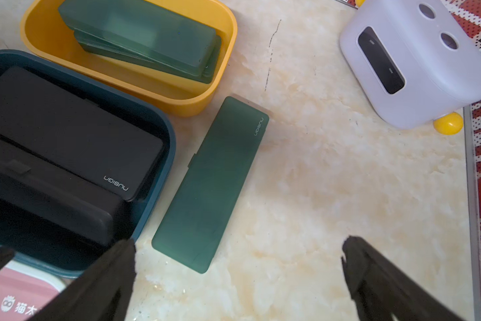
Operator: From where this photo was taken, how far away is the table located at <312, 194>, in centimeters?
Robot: 31.1 centimeters
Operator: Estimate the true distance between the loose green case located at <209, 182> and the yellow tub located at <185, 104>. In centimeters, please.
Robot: 9.4 centimeters
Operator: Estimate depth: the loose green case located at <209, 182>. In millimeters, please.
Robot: 276 millimeters
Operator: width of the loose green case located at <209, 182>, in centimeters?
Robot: 7.0 centimeters
